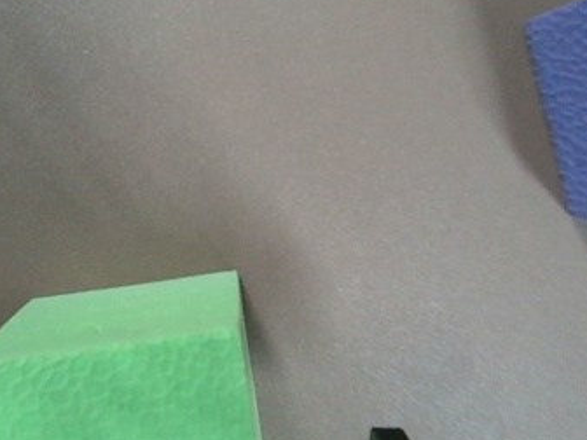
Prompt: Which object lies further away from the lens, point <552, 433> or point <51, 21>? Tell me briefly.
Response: Point <552, 433> is the more distant one.

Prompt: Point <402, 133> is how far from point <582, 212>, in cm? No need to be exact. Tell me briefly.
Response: roughly 6 centimetres

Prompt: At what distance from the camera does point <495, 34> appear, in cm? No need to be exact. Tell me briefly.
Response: The camera is 20 centimetres from point <495, 34>.

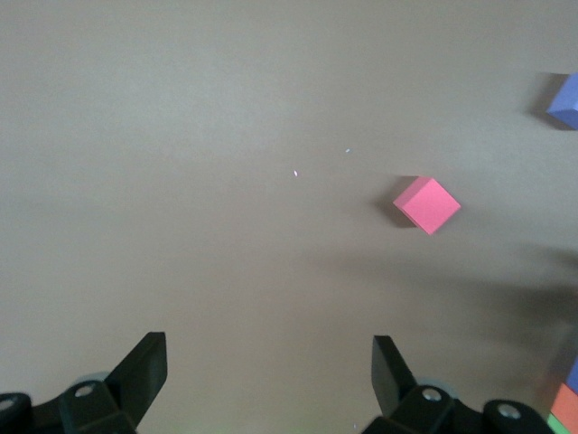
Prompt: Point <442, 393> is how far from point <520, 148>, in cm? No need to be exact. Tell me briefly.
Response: roughly 56 centimetres

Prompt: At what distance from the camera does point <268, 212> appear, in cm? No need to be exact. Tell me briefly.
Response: The camera is 58 centimetres from point <268, 212>.

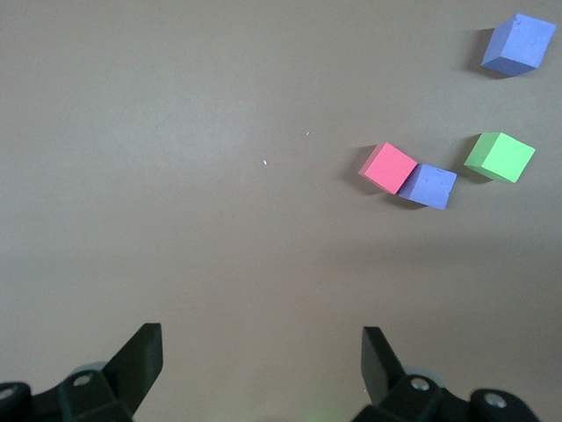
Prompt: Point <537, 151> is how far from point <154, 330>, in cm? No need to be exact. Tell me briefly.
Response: roughly 68 centimetres

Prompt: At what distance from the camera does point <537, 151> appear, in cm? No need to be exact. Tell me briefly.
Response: The camera is 58 centimetres from point <537, 151>.

